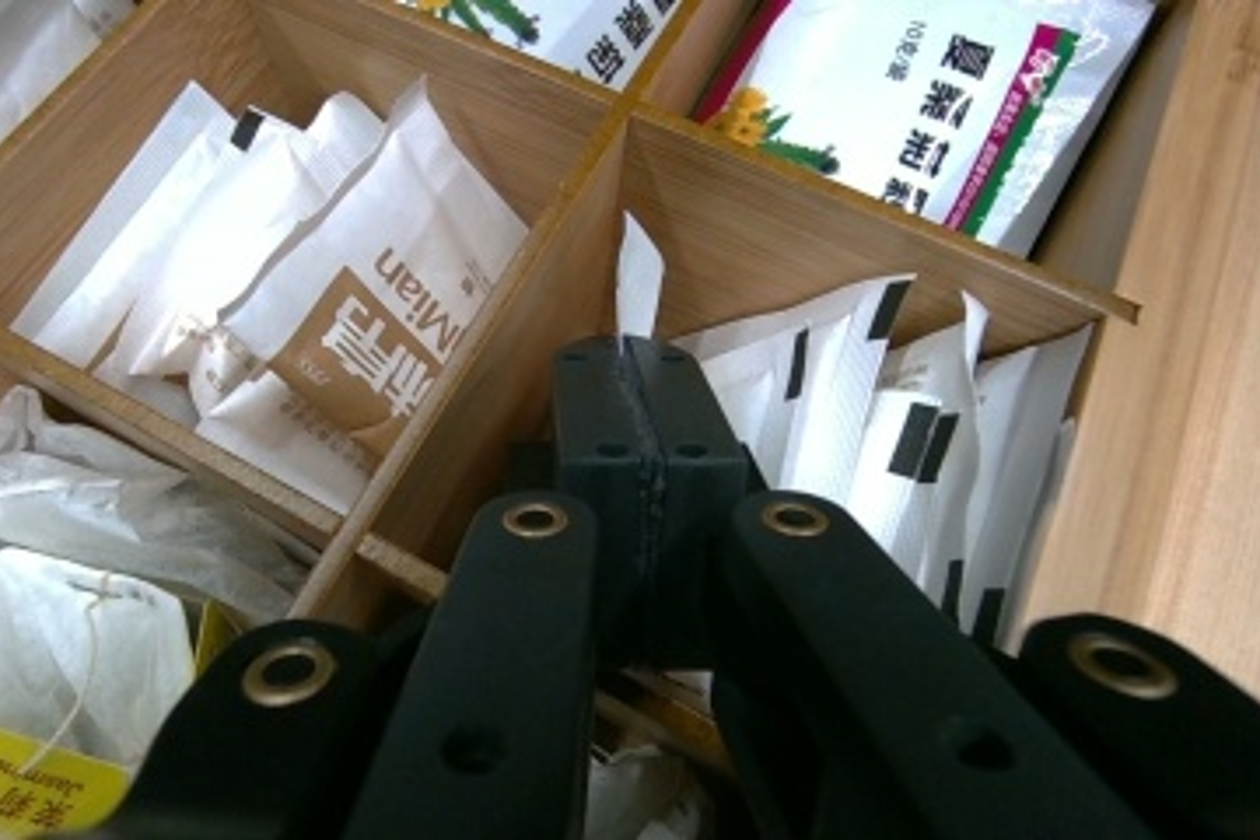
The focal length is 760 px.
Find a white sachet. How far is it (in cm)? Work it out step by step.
Pixel: (64, 649)
Opposite edges: (41, 740), (90, 569)
Size in pixels = √((90 - 41)² + (740 - 569)²) = 178 px
True size ≈ 2.0 cm
Depth = focal length × true size / size in pixels = 760 × 2.0 / 178 = 8.5 cm
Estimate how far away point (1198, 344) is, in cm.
9.3
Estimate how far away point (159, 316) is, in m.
0.116
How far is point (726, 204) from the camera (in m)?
0.111
